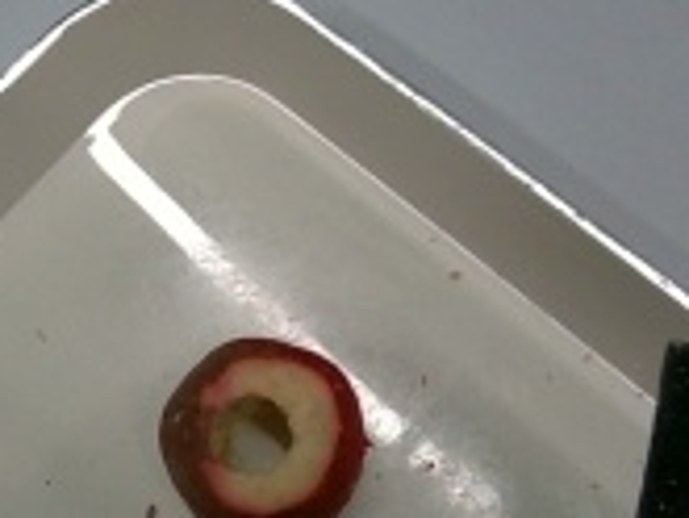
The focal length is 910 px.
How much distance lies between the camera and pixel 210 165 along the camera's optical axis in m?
0.154

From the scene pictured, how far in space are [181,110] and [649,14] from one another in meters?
0.080

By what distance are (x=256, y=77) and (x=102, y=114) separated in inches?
1.09

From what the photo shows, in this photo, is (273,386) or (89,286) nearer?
(273,386)

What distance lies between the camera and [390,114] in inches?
5.63

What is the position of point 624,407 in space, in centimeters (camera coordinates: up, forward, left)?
(-2.2, 14.2, -4.1)

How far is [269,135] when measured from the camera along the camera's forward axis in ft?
0.510

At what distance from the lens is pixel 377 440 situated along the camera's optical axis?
5.50 inches

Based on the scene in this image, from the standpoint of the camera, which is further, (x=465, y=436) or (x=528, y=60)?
(x=528, y=60)

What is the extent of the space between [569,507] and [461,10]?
0.085 m

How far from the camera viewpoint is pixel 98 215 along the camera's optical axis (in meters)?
0.151

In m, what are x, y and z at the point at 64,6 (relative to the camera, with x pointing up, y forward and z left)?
(0.047, 0.166, 0.052)

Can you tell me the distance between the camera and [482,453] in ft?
0.457

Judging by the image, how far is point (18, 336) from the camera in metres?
0.145

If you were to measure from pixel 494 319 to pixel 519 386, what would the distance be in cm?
1.1

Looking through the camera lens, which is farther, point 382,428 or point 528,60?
point 528,60

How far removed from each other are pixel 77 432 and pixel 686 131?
0.358 ft

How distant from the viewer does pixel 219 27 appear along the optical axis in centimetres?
15.0

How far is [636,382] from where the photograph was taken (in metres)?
0.143

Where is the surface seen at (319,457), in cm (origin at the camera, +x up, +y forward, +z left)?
(-2.7, 12.1, 0.4)

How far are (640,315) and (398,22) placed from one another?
0.214 feet
